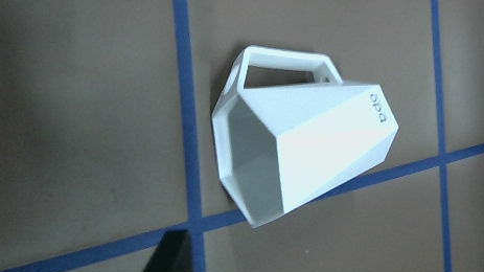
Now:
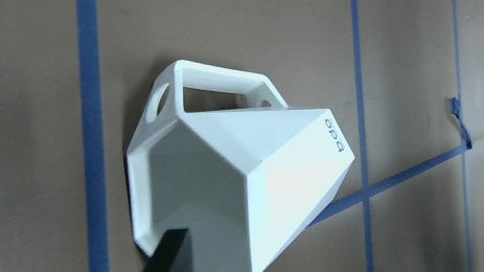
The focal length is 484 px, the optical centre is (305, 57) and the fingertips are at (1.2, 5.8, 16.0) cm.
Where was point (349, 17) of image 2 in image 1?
out of view
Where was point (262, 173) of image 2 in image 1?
[293, 136]
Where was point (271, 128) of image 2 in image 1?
[313, 101]
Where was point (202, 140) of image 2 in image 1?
[251, 110]
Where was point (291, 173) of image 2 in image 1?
[324, 137]
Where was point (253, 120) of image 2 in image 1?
[299, 95]
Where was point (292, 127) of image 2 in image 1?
[334, 100]
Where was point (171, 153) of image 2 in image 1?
[241, 117]
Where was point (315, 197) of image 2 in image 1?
[350, 158]
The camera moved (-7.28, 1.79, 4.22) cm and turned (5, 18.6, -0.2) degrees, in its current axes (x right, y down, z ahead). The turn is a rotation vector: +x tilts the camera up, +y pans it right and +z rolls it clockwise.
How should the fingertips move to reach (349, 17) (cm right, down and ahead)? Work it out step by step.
In image 1: out of view, so can't triangulate
Estimated depth ≈ 41.1 cm
Right of the camera = (x - centre x) × depth / focal length = (349 - 305) × 41.1 / 484 = 3.7 cm
Down from the camera = (y - centre y) × depth / focal length = (17 - 57) × 41.1 / 484 = -3.4 cm
Offset = (right, down, depth) - fingertips = (3.7, -3.4, 41.1) - (1.2, 5.8, 16.0) = (2.5, -9.2, 25.1) cm
Between the fingers? no
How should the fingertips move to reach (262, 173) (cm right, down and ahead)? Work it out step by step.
In image 1: (293, 136)
Lens distortion: small
Without the rotation = (293, 136) rotated by (-5, -18.6, 0.2) degrees = (126, 187)
Shift in x = 126 - 262 = -136 px
Pixels from centre = 126 - 305 = -179 px
Depth = (focal length × move right - pixels from centre × move ahead) / shift = (484 × (-7.28) - (-179) × 4.22) / (-136) = (-3523.52 - (-755.38)) / (-136) = -2768.14 / (-136) = 20.4 cm
Right of the camera = (x - centre x) × depth / focal length = (262 - 305) × 20.4 / 484 = -1.8 cm
Down from the camera = (y - centre y) × depth / focal length = (173 - 57) × 20.4 / 484 = 4.9 cm
Offset = (right, down, depth) - fingertips = (-1.8, 4.9, 20.4) - (1.2, 5.8, 16.0) = (-3.0, -0.9, 4.4) cm
Between the fingers? no
